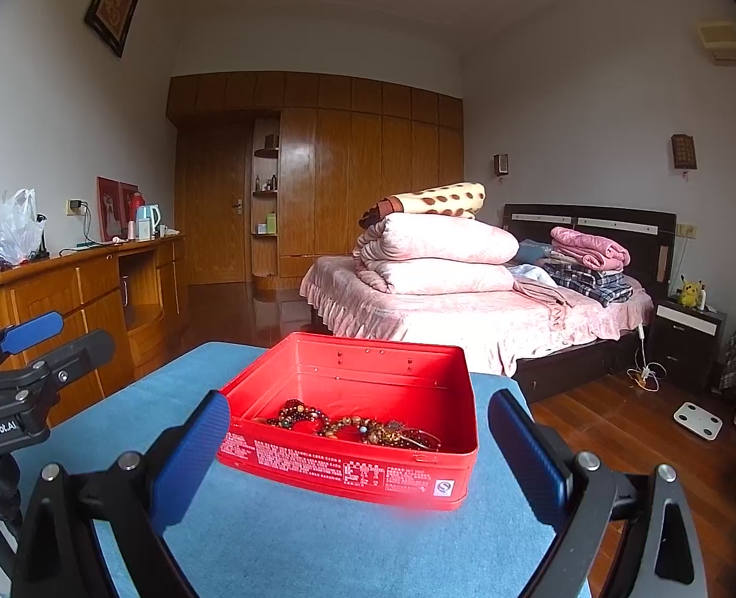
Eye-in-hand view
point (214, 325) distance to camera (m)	2.3
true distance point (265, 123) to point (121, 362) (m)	3.1
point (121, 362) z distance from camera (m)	1.1
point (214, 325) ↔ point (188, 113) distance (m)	2.4
